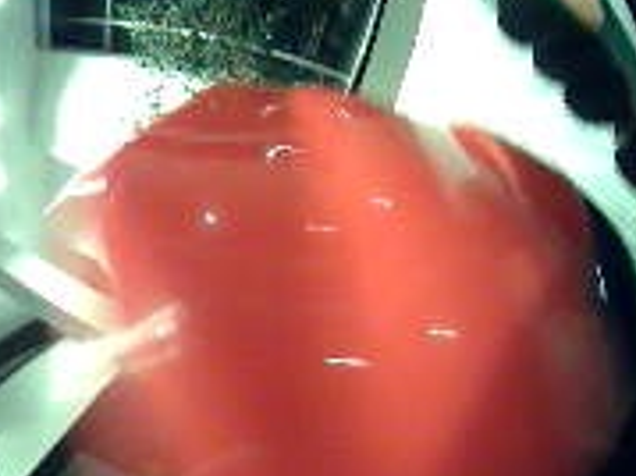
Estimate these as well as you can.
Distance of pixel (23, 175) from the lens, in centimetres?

205.7 cm

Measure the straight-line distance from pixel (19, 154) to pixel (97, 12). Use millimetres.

2127 mm

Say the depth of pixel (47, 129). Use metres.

2.155 m

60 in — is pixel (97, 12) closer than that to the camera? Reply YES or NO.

NO

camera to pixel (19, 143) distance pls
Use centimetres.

185.7 cm

